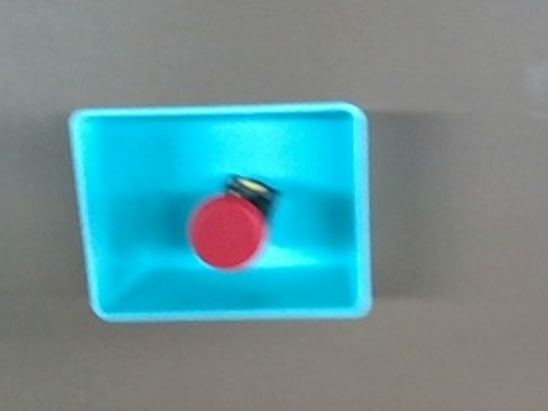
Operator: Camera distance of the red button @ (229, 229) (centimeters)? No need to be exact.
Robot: 38
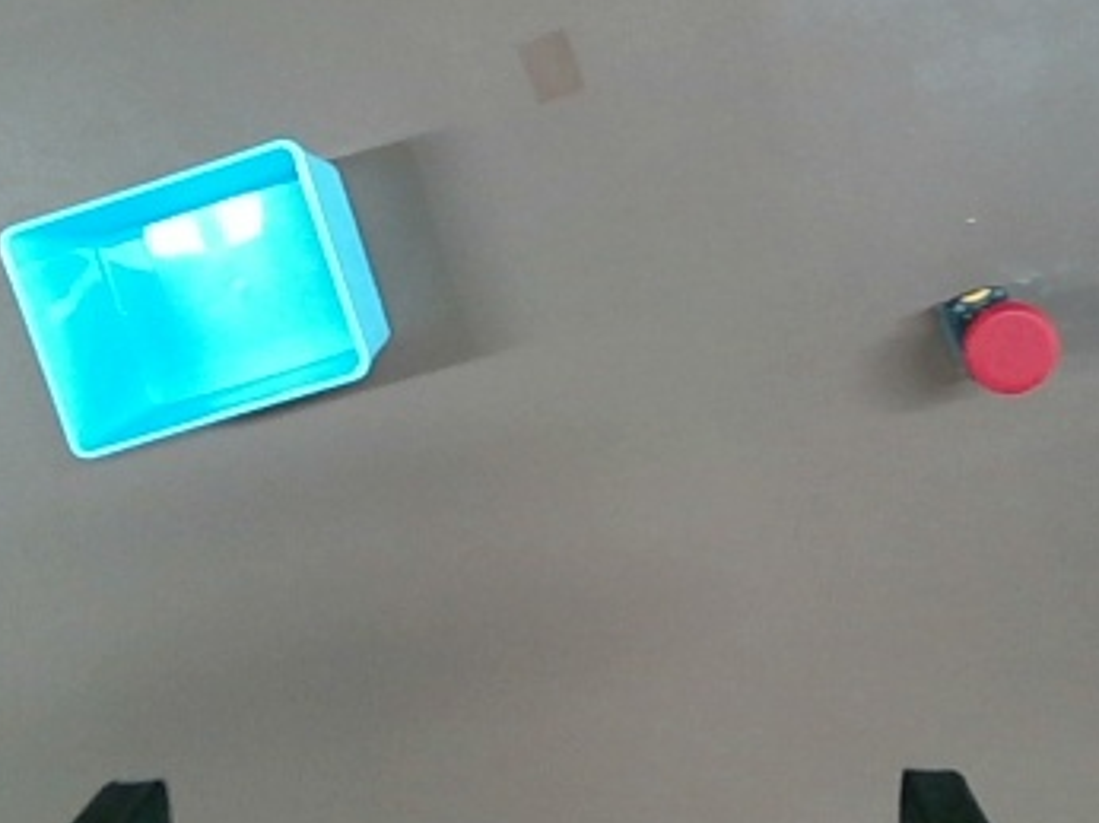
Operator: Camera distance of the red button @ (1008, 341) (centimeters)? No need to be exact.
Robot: 53
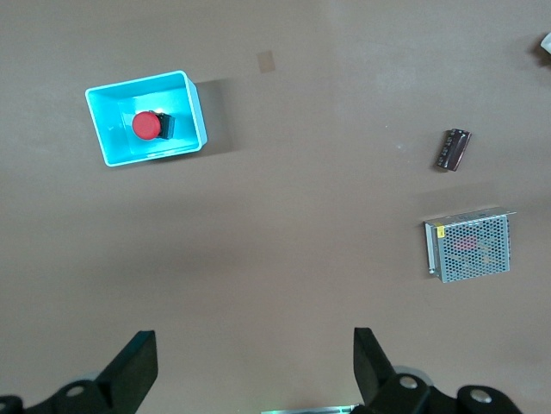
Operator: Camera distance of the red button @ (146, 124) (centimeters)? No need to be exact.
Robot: 45
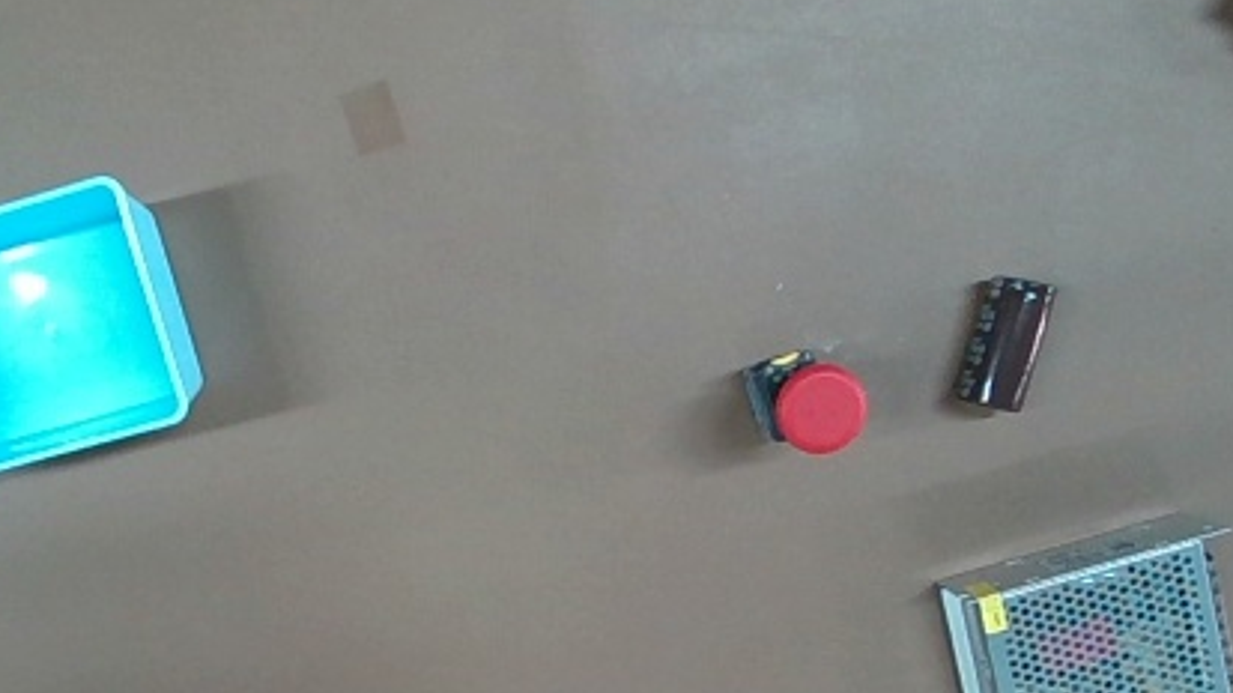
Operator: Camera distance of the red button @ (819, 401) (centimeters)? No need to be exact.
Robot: 51
